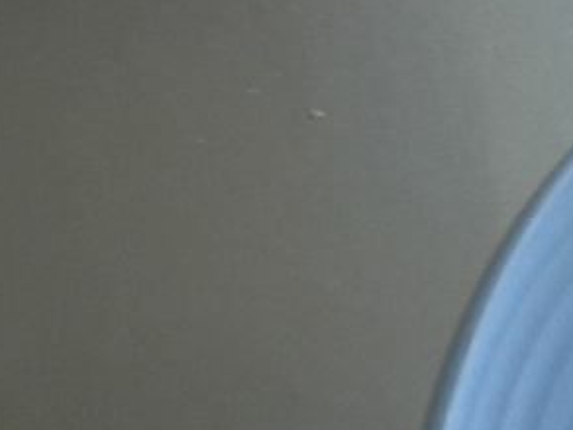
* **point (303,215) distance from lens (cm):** 27.7
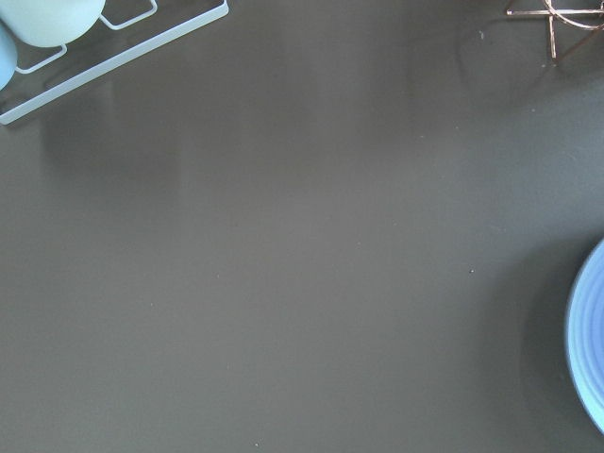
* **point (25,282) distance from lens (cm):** 37.8
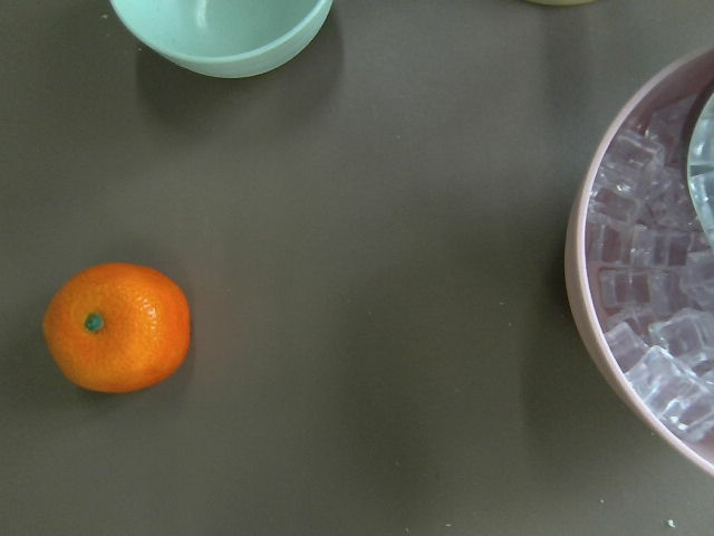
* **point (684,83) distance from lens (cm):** 22.5
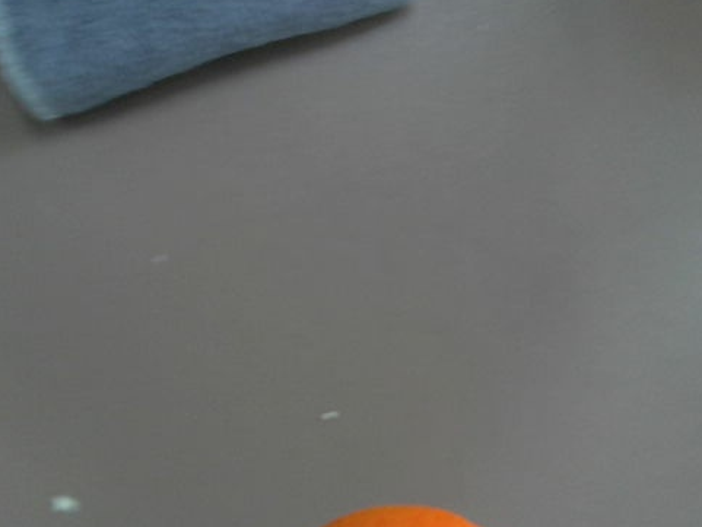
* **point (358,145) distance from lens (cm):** 20.4
